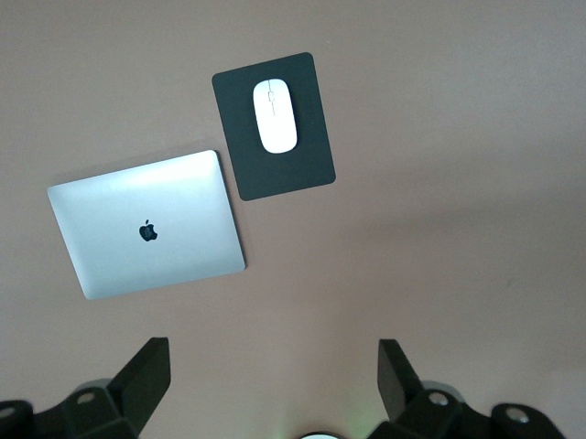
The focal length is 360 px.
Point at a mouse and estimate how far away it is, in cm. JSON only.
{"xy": [271, 98], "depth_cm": 54.7}
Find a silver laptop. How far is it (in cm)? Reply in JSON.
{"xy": [149, 226], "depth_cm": 61.0}
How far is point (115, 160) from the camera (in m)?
0.596
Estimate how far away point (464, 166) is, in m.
0.580
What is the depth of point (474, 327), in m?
0.640
